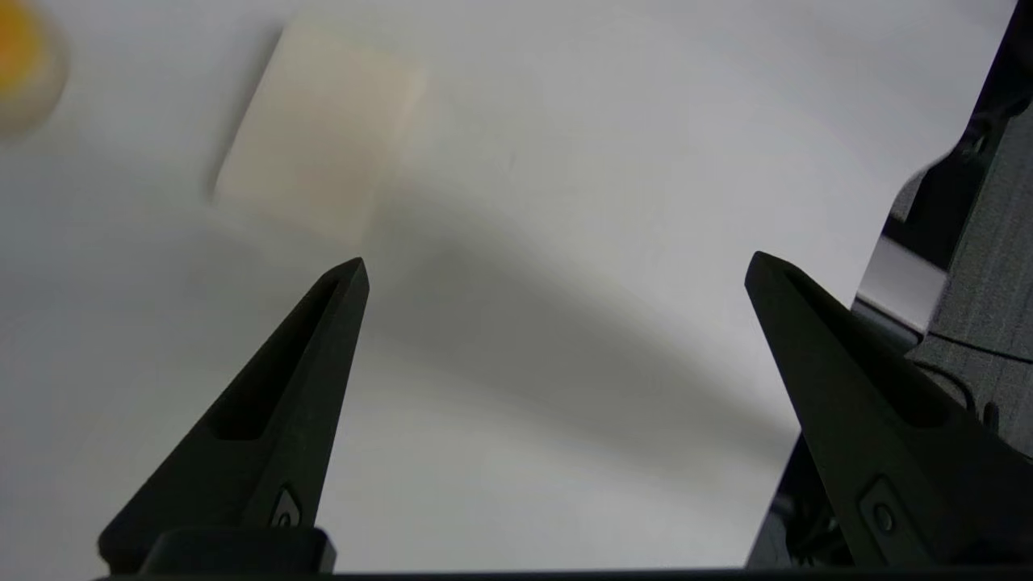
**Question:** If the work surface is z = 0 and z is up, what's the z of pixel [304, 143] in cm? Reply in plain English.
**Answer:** Measured up from the work surface, pixel [304, 143] is at 2.6 cm.

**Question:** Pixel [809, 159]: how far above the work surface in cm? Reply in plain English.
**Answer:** Relative to the work surface, the height of pixel [809, 159] is 0.0 cm.

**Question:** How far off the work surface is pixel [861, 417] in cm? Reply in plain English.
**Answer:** Pixel [861, 417] is 16.5 cm above the work surface.

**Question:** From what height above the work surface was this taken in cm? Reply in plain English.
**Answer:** The lens's height over the work surface is 23.9 cm.

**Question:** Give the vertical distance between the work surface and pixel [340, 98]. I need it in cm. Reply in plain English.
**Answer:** Relative to the work surface, the height of pixel [340, 98] is 2.5 cm.

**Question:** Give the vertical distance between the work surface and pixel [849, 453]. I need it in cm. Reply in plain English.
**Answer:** Pixel [849, 453] is 16.1 cm above the work surface.

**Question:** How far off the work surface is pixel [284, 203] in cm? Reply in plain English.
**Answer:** Relative to the work surface, the height of pixel [284, 203] is 2.6 cm.

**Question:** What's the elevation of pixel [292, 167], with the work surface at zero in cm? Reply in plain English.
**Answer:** Relative to the work surface, the height of pixel [292, 167] is 2.6 cm.

